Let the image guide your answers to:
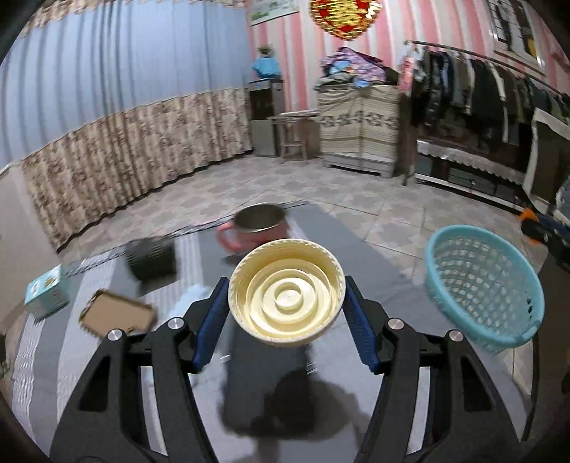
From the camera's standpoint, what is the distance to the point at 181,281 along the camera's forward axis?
0.932 feet

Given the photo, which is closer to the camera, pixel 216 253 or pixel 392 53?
pixel 216 253

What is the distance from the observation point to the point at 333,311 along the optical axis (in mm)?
92

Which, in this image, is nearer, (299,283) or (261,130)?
(299,283)

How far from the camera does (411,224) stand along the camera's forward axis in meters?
1.208

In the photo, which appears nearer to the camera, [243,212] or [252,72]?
[243,212]

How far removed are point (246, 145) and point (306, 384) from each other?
9.918 feet

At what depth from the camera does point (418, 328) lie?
0.622 ft

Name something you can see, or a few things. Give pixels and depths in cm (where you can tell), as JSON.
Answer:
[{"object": "small light-blue carton", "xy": [46, 291]}, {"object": "turquoise perforated plastic basket", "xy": [484, 285]}, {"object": "grey-and-white striped worktop", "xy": [356, 249], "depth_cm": 32.1}, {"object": "large cream plastic screw lid", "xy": [286, 293], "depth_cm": 10.9}]

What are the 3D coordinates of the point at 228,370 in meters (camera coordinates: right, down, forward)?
(-0.051, 0.129, 0.163)

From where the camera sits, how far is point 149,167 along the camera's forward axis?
1.938 metres

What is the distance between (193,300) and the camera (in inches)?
9.35

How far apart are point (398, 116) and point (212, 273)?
1965mm

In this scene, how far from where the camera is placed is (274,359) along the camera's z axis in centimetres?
17.2

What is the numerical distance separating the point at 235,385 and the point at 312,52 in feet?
9.395

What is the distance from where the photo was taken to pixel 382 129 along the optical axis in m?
1.654

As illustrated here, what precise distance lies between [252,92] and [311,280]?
2902 mm

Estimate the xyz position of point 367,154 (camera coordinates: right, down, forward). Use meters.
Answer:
(0.754, -0.664, 1.854)
